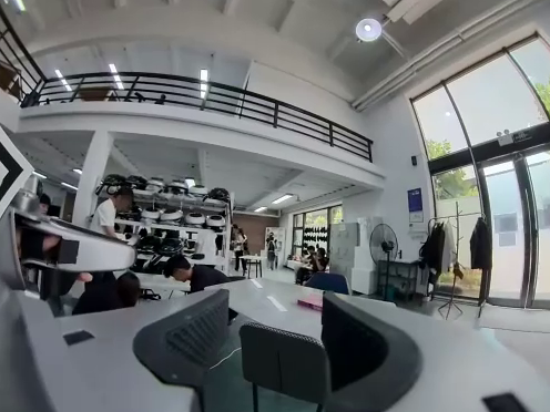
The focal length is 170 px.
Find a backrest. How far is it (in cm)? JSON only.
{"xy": [326, 281], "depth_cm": 137.3}
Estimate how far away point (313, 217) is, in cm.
584.8
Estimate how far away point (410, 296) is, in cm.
253.3
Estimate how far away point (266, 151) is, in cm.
258.1
